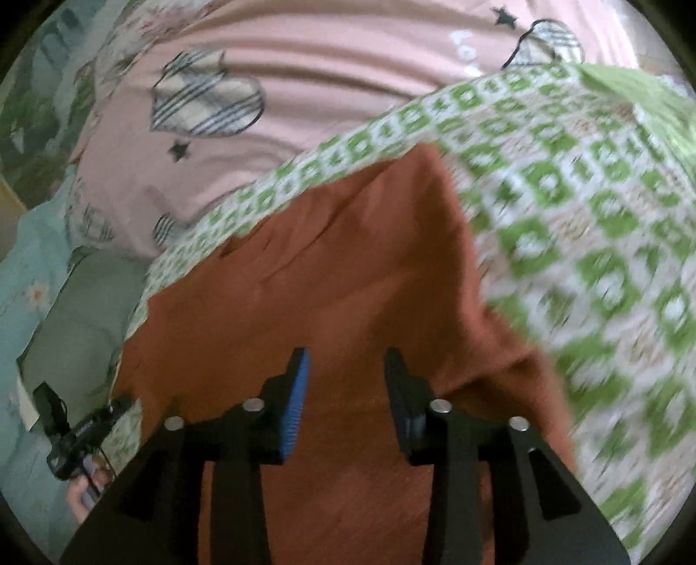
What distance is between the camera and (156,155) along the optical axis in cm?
33.0

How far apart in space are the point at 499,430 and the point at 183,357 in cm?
33.7

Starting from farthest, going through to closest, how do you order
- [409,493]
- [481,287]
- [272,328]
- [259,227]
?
[259,227]
[272,328]
[481,287]
[409,493]

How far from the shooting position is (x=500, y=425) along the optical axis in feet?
0.22

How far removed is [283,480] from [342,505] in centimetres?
5.3

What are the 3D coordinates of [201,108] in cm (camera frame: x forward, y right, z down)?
(28.9, -21.5, -26.9)

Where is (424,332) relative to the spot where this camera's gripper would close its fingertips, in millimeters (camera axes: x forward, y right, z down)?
(15, 43, -12)

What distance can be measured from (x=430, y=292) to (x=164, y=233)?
55.4 centimetres

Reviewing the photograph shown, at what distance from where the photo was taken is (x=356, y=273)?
210 mm

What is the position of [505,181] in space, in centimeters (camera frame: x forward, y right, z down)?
(16.9, 12.4, -8.4)

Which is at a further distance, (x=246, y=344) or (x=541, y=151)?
(x=246, y=344)

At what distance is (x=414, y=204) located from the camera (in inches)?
7.63

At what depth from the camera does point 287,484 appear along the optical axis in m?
0.14

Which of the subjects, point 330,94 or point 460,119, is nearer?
point 460,119

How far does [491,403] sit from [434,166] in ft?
0.57

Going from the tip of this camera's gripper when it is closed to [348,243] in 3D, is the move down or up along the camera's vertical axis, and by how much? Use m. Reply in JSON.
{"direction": "up", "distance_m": 0.075}

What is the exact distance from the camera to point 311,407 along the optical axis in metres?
0.17

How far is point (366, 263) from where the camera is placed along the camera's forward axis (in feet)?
0.68

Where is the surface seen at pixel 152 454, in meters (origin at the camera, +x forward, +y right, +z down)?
(0.050, -0.054, 0.046)

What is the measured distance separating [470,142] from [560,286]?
160 millimetres

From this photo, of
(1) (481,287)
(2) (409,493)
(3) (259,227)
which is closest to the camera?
(2) (409,493)

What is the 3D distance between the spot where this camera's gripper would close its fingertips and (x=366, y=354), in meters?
0.04

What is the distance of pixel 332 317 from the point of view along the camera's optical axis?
19.5 cm

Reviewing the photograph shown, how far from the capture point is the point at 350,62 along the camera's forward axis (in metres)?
0.26

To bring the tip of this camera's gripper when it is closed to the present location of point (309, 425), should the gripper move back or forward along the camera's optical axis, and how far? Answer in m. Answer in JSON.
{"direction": "forward", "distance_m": 0.037}

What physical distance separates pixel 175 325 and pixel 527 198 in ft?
1.44

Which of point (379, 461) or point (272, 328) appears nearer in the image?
point (379, 461)
